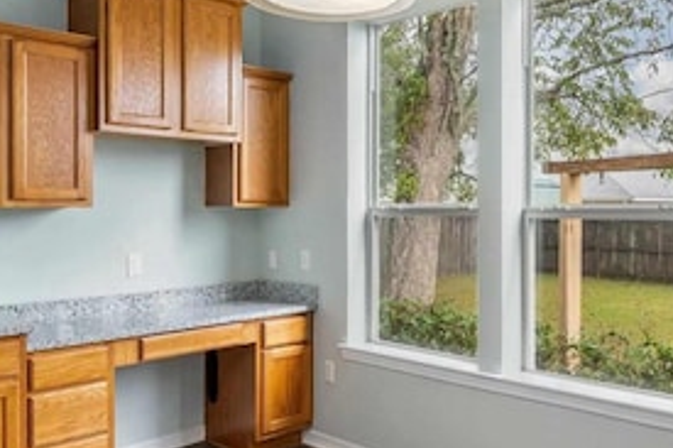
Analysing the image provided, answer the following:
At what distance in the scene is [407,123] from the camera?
401 cm

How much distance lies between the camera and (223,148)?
4.32 m

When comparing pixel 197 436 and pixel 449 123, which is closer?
pixel 449 123

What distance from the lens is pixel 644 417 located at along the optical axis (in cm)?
270

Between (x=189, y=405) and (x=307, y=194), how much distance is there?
144cm

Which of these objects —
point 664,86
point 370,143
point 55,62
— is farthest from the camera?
point 370,143

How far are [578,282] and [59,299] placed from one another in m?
2.64

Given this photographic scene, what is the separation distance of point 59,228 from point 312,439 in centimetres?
185

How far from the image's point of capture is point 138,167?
4193mm

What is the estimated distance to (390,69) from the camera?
4101mm

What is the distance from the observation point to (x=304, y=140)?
14.5ft

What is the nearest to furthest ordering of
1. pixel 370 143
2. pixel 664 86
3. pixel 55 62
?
pixel 664 86 < pixel 55 62 < pixel 370 143

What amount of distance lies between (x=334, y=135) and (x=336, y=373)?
4.53 feet

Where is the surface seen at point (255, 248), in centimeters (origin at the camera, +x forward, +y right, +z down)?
(473, -49, 16)

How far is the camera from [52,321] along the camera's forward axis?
3.79 m

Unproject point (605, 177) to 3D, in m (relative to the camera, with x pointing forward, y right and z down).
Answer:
(3.05, 1.20, -0.21)

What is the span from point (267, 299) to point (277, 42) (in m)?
1.62

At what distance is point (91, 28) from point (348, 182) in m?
1.51

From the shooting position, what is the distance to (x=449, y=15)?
3.75m

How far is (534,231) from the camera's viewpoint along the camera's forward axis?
3.32 m

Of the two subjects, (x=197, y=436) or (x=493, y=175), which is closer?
(x=493, y=175)

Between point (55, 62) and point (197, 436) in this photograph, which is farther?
point (197, 436)

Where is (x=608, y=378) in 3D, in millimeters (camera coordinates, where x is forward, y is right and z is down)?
(3037, 1214, 686)
